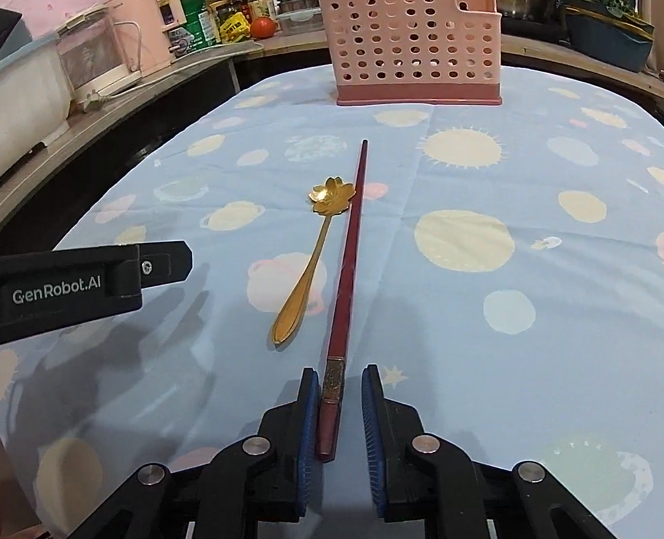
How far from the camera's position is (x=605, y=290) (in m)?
0.130

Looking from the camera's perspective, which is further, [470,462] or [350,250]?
[350,250]

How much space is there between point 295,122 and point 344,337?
26.4cm

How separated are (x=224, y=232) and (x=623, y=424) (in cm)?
23.3

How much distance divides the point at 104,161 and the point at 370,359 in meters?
0.660

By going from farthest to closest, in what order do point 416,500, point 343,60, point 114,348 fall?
point 343,60 > point 114,348 > point 416,500

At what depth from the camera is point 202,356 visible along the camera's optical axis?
5.75 inches

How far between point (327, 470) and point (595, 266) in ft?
0.524

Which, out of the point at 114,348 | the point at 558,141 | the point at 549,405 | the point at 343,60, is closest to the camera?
the point at 549,405

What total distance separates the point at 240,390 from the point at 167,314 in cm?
6.8

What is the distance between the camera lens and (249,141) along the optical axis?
31.7 cm

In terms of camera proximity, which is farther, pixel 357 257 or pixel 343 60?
pixel 343 60

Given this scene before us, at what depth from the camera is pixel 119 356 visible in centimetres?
15.3

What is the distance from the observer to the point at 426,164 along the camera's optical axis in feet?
0.752

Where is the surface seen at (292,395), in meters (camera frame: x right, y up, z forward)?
(-0.015, -0.048, 0.126)

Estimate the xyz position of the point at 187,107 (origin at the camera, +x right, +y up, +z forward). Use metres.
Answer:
(-0.313, 0.356, 0.647)

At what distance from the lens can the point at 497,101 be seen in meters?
0.307

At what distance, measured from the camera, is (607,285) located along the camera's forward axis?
13.1 centimetres

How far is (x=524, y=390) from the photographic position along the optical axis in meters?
0.109

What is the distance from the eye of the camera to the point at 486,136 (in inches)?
9.86

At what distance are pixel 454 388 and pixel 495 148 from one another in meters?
0.199

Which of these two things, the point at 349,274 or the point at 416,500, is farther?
the point at 349,274

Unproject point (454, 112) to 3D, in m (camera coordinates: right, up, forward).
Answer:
(0.115, 0.152, 0.292)
